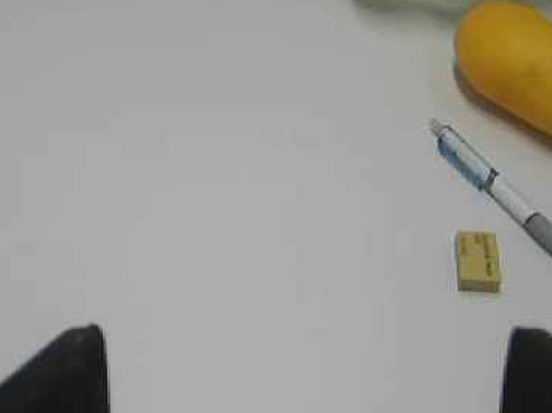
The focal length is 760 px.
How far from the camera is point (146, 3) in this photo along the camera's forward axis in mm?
586

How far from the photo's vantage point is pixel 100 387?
0.383 ft

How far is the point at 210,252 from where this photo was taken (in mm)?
434

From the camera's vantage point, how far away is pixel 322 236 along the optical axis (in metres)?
0.44

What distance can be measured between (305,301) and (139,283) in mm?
92

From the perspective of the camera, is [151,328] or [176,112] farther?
[176,112]

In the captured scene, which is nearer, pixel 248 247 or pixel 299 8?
pixel 248 247

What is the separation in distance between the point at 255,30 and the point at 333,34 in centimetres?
5.8

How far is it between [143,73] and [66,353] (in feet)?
1.46

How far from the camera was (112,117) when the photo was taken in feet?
1.66

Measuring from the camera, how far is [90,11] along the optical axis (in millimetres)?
583

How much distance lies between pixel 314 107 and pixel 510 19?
13.6 centimetres

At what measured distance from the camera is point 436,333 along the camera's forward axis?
1.304 ft

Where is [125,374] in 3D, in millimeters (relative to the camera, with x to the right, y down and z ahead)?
(-75, 84, 387)

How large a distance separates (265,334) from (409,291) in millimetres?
82

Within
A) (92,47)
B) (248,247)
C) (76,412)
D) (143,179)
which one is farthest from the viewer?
(92,47)

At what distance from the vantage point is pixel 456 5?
1.836 feet

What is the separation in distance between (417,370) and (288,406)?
0.07m

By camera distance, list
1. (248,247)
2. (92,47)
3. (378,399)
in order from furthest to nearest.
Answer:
(92,47) → (248,247) → (378,399)

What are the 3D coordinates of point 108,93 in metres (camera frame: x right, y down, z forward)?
(-0.115, -0.077, 0.521)

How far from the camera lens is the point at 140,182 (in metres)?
0.47

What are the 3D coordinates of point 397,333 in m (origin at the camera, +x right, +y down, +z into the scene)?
(0.063, 0.065, 0.398)

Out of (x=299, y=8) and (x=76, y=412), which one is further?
(x=299, y=8)
